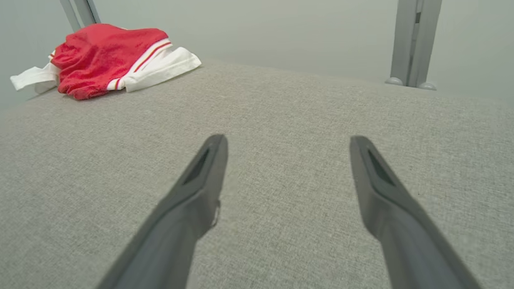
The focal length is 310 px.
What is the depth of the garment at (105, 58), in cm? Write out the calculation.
True size ≈ 24.5 cm
Edges: (22, 73), (173, 47)
Size in pixels = √((173 - 22)² + (73 - 47)²) = 153 px
Distance = focal length × true size / size in pixels = 310 × 24.5 / 153 = 49.6 cm
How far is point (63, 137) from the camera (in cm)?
35.8
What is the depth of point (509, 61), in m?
0.566
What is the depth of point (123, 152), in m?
0.318
